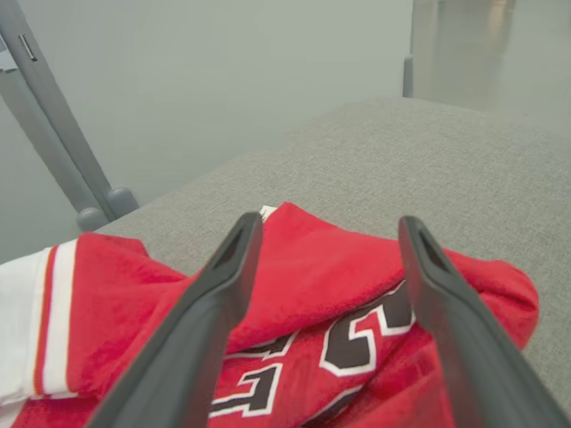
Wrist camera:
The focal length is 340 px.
Is the spot at pixel (x=374, y=64) more in the foreground than the spot at pixel (x=528, y=406)?
no

Between the spot at pixel (x=494, y=228) and the spot at pixel (x=10, y=44), what's closest to the camera?
That would be the spot at pixel (x=494, y=228).

Tell me if the spot at pixel (x=141, y=21) is farther away than the spot at pixel (x=506, y=245).
yes

If I'm looking through this camera, how far away is the spot at pixel (x=141, y=68) in m?
Estimated at 0.558 m.

